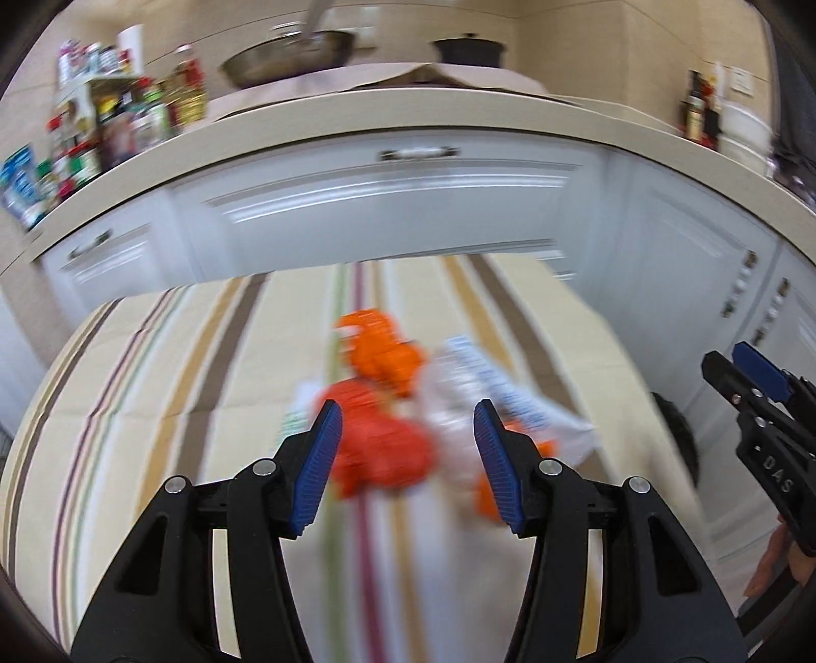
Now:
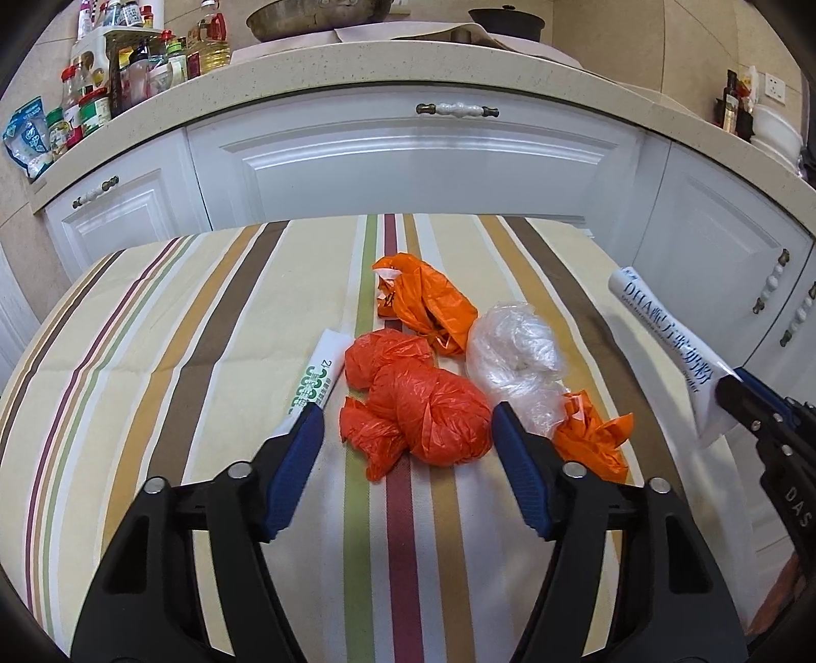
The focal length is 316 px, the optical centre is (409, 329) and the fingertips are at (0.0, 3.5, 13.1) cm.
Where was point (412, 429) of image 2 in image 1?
[368, 462]
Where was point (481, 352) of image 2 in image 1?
[427, 395]
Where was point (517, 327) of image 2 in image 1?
[455, 373]
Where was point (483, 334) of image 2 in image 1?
[428, 380]
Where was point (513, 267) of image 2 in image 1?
[468, 307]
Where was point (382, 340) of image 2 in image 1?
[346, 389]
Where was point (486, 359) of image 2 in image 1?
[432, 401]
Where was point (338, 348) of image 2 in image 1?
[312, 396]
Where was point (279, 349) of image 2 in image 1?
[265, 396]
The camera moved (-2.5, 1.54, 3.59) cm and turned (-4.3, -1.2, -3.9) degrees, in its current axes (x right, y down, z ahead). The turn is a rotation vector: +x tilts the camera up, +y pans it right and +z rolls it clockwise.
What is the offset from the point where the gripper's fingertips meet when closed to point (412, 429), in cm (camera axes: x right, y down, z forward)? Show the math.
In image 1: (368, 462)
Lens distortion: too large to triangulate
Depth ≈ 12.1 cm
Right of the camera ≈ 0.1 cm
Down from the camera ≈ 4.0 cm
From the fingertips = (right, down, depth) - fingertips = (0.1, 4.0, 12.1) - (0.0, 3.5, 13.1) = (0.1, 0.5, -1.0) cm
Between the fingers? yes
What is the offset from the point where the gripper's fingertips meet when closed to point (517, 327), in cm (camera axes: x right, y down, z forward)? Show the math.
In image 1: (455, 373)
Lens distortion: too large to triangulate
Depth ≈ 15.2 cm
Right of the camera ≈ 5.5 cm
Down from the camera ≈ -0.1 cm
From the fingertips = (right, down, depth) - fingertips = (5.5, -0.1, 15.2) - (0.0, 3.5, 13.1) = (5.5, -3.6, 2.1) cm
Between the fingers? no
